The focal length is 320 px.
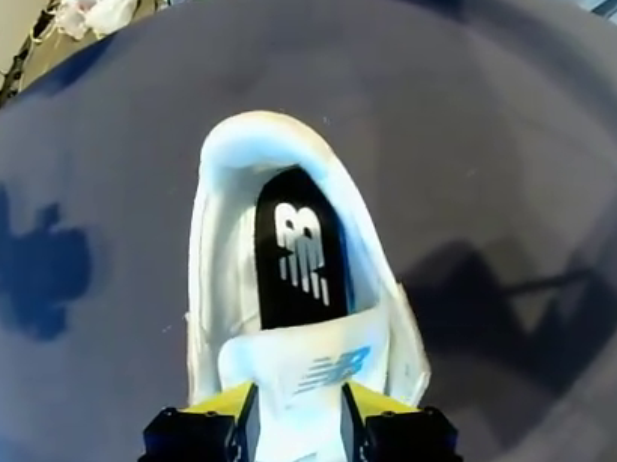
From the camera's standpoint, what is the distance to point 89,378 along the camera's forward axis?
21.4 cm

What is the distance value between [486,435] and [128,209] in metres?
0.35

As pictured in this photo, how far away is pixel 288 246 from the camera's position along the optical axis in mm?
183

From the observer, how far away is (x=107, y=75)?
273 millimetres

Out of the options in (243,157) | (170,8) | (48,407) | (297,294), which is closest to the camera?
(243,157)

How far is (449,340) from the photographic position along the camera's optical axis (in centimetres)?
20.3

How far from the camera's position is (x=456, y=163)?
0.23 metres

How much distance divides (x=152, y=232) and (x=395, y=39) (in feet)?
0.90

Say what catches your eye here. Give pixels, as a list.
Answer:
- tongue [312, 375]

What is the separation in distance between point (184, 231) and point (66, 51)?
2.15 metres

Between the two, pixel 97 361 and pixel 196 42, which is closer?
pixel 97 361

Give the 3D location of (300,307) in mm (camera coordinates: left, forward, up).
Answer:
(5, 178, -44)

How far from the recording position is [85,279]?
9.11 inches

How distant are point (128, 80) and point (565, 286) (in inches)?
17.90

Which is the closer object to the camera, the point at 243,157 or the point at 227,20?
the point at 243,157

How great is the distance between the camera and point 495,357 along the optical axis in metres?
0.20

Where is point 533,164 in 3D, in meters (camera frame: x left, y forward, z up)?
(-0.195, 0.223, 0.063)

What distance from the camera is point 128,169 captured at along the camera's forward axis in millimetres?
246
